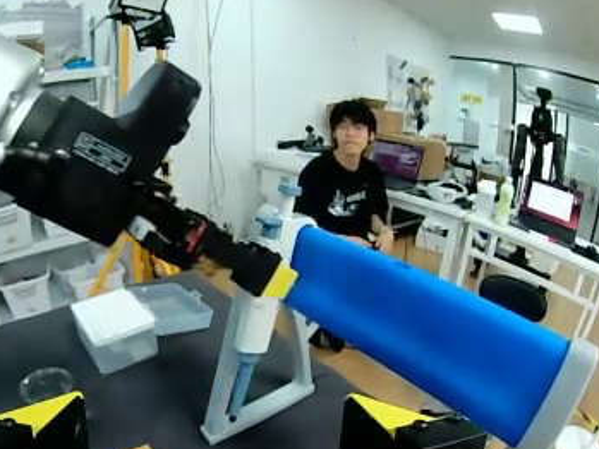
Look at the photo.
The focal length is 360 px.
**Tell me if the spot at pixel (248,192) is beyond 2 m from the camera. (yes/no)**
yes

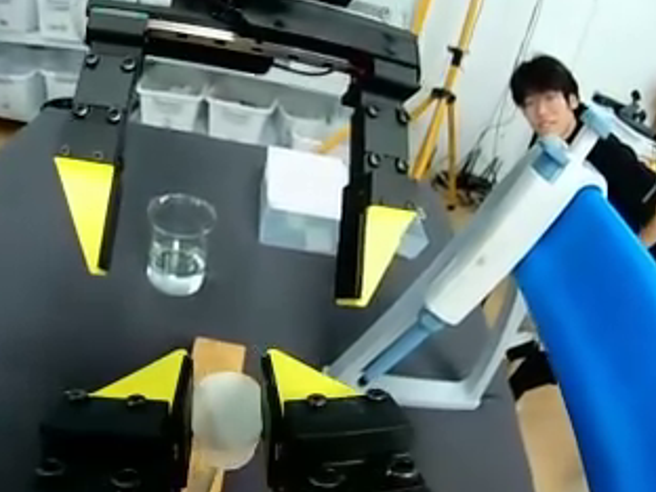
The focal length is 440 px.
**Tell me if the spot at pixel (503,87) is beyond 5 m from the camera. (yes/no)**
no

